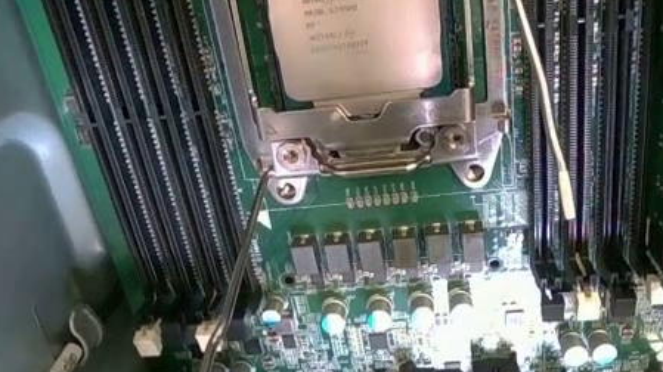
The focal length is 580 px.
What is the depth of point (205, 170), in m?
0.173
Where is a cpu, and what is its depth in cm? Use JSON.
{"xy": [356, 5], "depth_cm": 14.6}
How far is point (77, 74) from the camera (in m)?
0.162
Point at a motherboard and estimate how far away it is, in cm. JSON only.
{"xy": [394, 329], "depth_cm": 19.9}
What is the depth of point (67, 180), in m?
0.177
